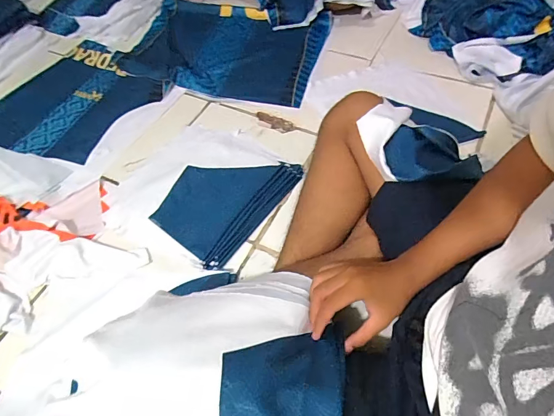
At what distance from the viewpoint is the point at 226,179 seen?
2.471 ft

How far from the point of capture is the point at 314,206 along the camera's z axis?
22.64 inches

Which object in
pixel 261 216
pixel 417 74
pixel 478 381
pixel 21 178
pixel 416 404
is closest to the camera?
pixel 478 381

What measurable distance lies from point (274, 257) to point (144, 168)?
1.192 feet

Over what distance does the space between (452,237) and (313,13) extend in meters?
0.842

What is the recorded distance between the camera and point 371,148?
0.555m

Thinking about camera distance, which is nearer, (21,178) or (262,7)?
(21,178)

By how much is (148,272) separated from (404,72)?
30.39 inches

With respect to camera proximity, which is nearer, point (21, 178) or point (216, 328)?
point (216, 328)

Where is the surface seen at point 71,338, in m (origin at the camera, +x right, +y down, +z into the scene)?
(-0.341, 0.215, 0.608)

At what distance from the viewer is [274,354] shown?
402 mm

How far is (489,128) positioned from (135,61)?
2.940 feet

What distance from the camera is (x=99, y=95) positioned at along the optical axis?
928mm

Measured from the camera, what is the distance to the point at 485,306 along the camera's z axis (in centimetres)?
32.1

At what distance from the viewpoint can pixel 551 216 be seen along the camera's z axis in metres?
0.310

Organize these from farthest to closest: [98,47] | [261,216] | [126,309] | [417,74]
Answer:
[98,47], [417,74], [261,216], [126,309]

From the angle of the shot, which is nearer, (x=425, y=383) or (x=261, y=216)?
(x=425, y=383)

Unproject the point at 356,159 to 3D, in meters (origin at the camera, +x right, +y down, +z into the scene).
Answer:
(0.124, -0.077, 0.577)

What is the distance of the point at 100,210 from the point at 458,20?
94.6cm

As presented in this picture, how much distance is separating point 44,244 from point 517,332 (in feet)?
2.470

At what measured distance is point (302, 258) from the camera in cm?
56.4

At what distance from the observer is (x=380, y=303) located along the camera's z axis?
1.453 ft

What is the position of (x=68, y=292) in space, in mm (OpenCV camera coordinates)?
(-371, 149, 653)
